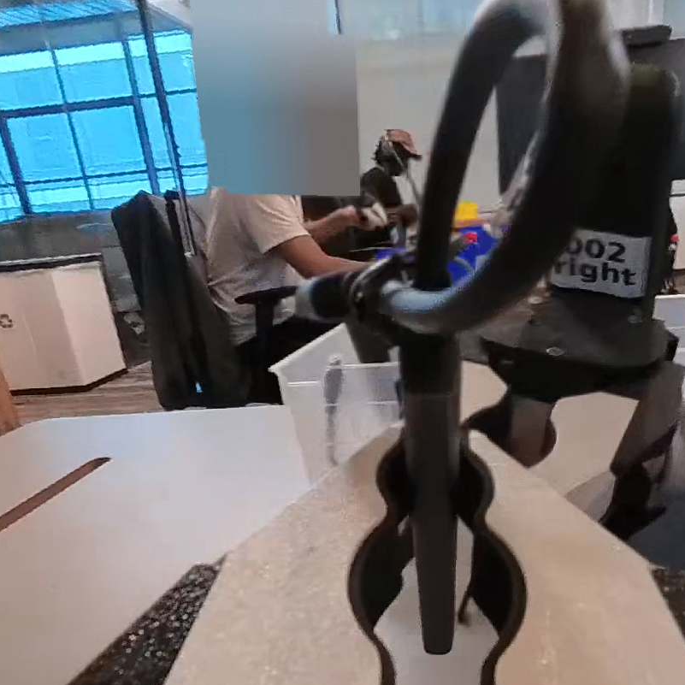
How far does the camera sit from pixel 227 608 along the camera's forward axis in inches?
3.34

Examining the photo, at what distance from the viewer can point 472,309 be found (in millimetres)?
80

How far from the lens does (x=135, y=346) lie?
5.337m

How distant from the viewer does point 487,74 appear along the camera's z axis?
0.088 metres

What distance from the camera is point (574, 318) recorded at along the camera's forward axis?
265 millimetres

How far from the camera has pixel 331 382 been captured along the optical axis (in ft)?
1.399

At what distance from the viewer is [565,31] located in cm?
6.7

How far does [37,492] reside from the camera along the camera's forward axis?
0.582 meters

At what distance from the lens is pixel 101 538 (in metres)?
0.468
